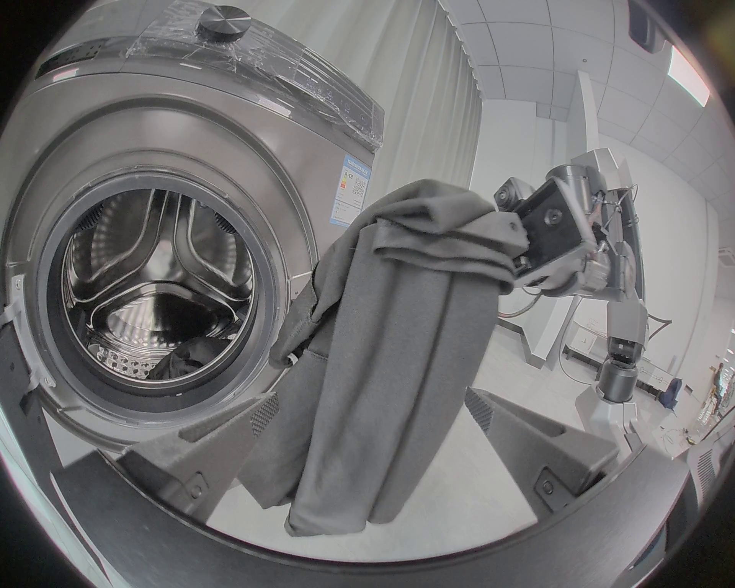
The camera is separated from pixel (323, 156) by nine inches.
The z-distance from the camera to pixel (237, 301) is twenty inches.
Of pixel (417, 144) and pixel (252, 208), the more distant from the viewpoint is pixel (417, 144).
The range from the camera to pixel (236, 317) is twenty inches.
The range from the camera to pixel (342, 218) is twelve inches.
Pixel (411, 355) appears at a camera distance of four inches.
